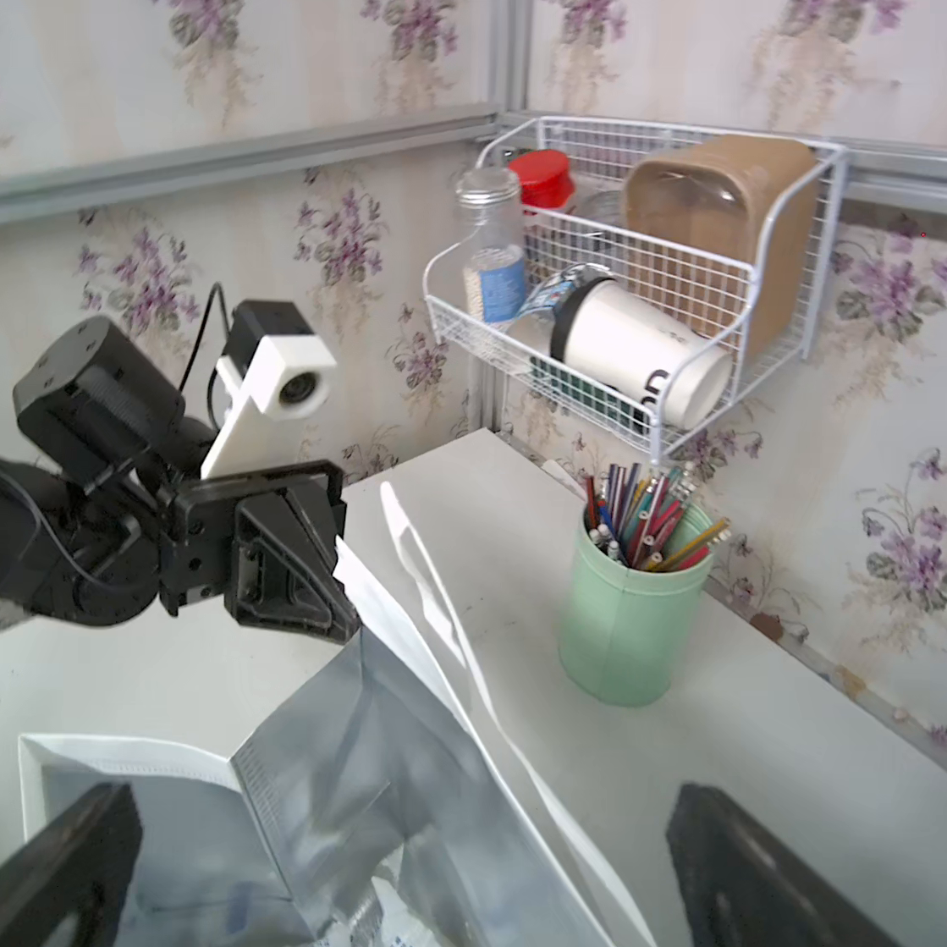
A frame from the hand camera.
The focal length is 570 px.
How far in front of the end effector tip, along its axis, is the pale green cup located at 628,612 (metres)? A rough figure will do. Approximately 0.30 m
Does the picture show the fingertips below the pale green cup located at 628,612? Yes
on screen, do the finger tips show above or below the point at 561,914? Above
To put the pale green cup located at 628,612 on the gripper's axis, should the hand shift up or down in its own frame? Down
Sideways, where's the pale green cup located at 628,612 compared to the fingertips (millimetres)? Right 180 mm
